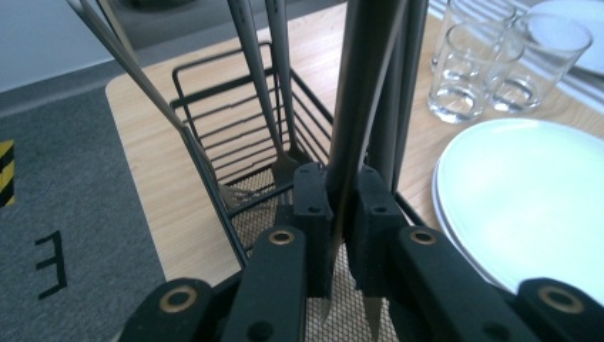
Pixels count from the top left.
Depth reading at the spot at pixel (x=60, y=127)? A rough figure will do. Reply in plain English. The spot at pixel (x=60, y=127) has a depth from the camera of 119 centimetres.
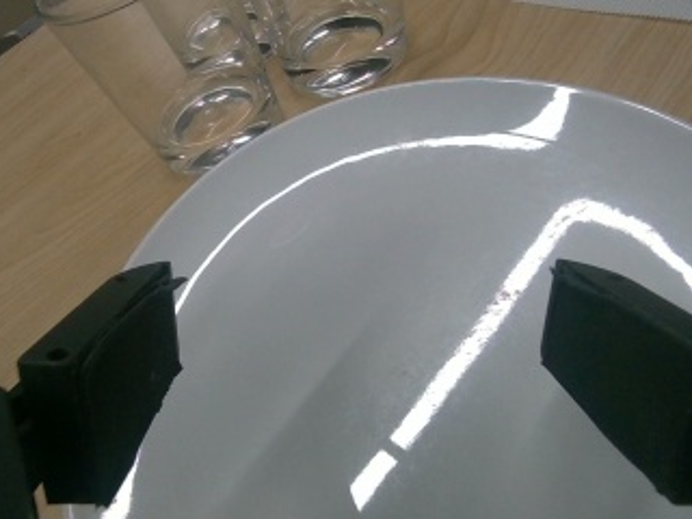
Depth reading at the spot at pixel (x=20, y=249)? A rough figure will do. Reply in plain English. The spot at pixel (x=20, y=249) has a depth from the camera of 22 centimetres.
